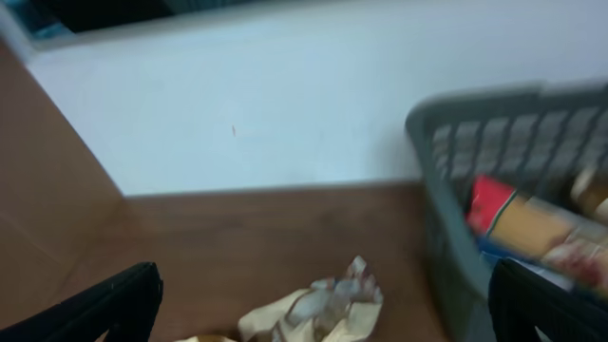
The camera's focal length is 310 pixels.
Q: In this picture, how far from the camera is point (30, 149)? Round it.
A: Point (30, 149) sits about 57 centimetres away.
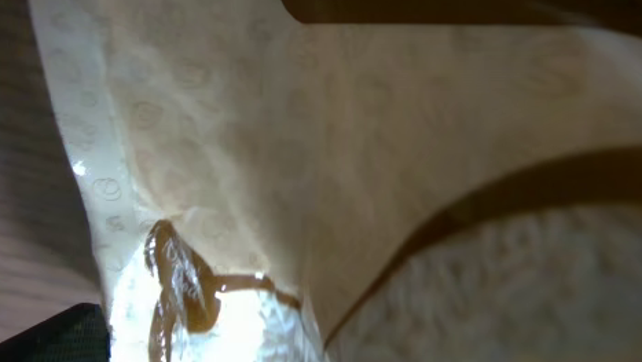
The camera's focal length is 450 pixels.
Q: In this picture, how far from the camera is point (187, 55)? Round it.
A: Point (187, 55) sits about 8 centimetres away.
